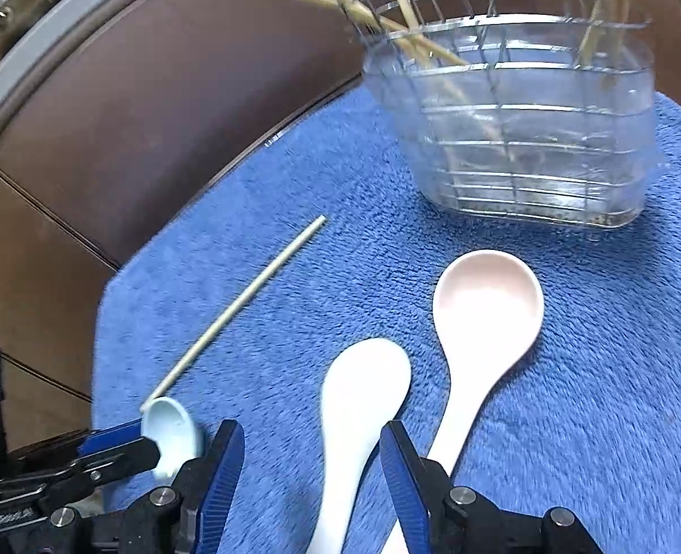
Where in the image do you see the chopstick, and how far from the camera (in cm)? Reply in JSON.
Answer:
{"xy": [240, 305], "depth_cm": 22.9}

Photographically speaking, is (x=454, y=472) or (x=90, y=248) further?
(x=90, y=248)

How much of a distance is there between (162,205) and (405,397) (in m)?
0.452

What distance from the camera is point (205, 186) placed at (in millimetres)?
480

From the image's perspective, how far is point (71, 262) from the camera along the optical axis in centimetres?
40.3

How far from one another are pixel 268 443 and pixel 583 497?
0.152 m

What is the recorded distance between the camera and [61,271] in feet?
1.306

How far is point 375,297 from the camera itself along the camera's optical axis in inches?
7.49

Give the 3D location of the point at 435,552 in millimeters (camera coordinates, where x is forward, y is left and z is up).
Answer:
(50, -20, -51)

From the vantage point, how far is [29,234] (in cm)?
34.3

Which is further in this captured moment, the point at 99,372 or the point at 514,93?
the point at 99,372

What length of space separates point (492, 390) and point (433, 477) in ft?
0.240

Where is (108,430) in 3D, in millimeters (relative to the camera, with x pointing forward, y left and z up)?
(160, 138, -86)

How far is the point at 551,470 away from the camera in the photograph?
104 millimetres

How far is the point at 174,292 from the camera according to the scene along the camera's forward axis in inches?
11.01

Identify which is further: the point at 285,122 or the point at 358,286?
the point at 285,122

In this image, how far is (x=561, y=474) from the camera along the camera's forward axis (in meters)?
0.101

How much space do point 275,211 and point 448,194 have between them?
14.7 cm

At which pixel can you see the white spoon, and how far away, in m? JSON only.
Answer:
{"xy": [351, 456], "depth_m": 0.135}
